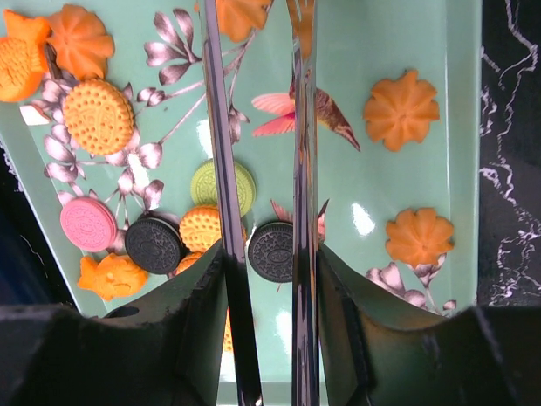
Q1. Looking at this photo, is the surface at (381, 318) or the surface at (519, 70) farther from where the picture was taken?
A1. the surface at (519, 70)

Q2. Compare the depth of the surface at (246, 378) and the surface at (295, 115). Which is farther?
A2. the surface at (295, 115)

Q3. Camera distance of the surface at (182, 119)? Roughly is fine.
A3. 9 in

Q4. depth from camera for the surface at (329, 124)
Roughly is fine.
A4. 8 in

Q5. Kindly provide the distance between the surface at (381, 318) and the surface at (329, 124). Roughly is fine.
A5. 6 in

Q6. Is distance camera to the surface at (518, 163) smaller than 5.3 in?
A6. no

